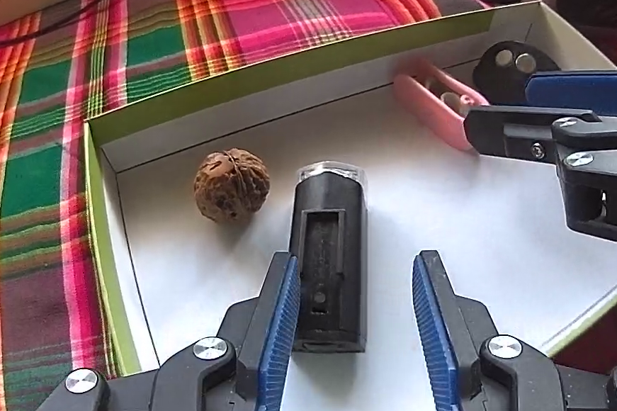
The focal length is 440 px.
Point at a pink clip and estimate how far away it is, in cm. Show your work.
Location: (423, 88)
Edges: (425, 126), (455, 78)
Size in pixels = √((455 - 425)² + (126 - 78)²) = 57 px
True size ≈ 2.7 cm
Depth = focal length · true size / size in pixels = 440 · 2.7 / 57 = 20.8 cm
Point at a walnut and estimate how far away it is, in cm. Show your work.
Location: (231, 184)
Edges: (194, 193), (268, 176)
Size in pixels = √((268 - 194)² + (193 - 176)²) = 76 px
True size ≈ 2.7 cm
Depth = focal length · true size / size in pixels = 440 · 2.7 / 76 = 15.6 cm
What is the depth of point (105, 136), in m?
0.157
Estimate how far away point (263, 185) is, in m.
0.154
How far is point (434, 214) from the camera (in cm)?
17.5
